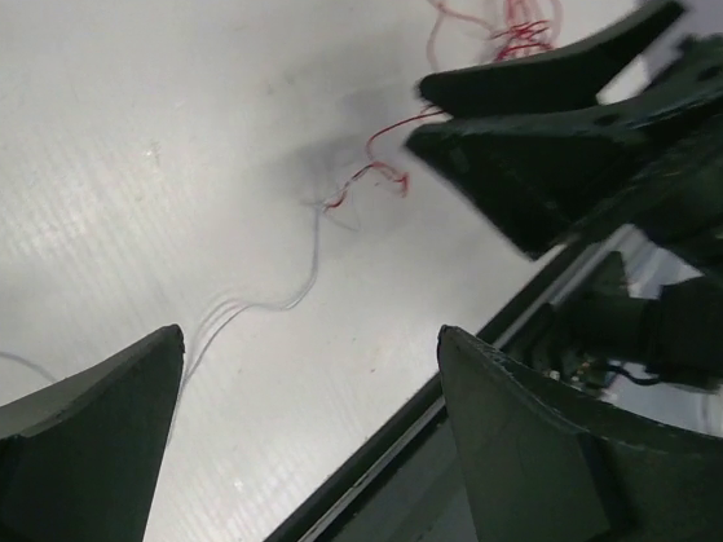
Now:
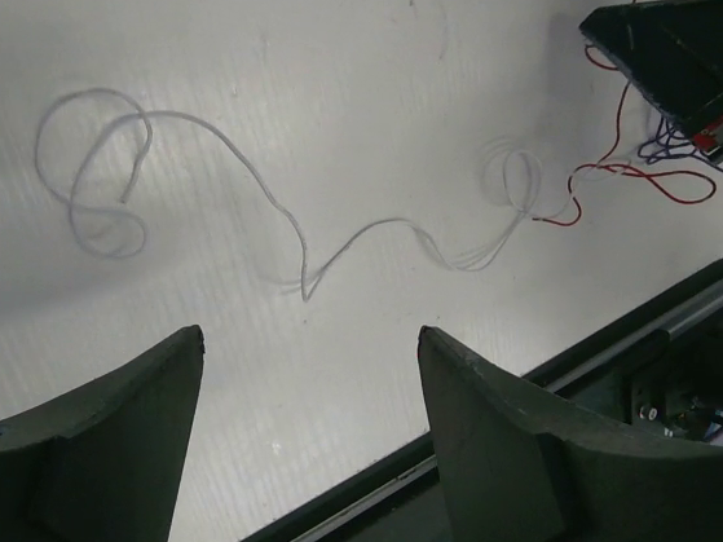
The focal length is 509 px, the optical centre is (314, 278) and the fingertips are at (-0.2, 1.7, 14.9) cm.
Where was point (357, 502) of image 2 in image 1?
[323, 516]
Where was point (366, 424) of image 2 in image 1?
[313, 446]
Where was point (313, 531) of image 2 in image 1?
out of view
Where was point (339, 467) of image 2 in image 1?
[299, 489]
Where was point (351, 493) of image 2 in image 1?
[315, 510]
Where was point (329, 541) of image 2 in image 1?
out of view
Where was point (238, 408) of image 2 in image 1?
[198, 460]
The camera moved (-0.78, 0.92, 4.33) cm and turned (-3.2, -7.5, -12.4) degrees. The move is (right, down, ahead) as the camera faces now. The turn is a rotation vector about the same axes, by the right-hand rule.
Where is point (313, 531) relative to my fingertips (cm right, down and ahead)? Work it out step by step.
In image 1: out of view, so can't triangulate
Estimated depth ≈ 28.2 cm
Right of the camera = (x − centre x) × depth ÷ focal length = (313 − 314) × 28.2 ÷ 509 = -0.1 cm
Down from the camera = (y − centre y) × depth ÷ focal length = (531 − 278) × 28.2 ÷ 509 = 14.0 cm
Offset = (right, down, depth) − fingertips = (-0.1, 14.0, 28.2) − (-0.2, 1.7, 14.9) = (0.1, 12.3, 13.3) cm
Between the fingers? no
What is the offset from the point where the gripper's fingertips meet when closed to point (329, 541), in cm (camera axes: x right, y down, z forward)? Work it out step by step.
In image 1: out of view, so can't triangulate
Estimated depth ≈ 28.7 cm
Right of the camera ≈ 0.8 cm
Down from the camera ≈ 15.0 cm
Offset = (right, down, depth) − fingertips = (0.8, 15.0, 28.7) − (-0.2, 1.7, 14.9) = (1.0, 13.3, 13.8) cm
Between the fingers? no
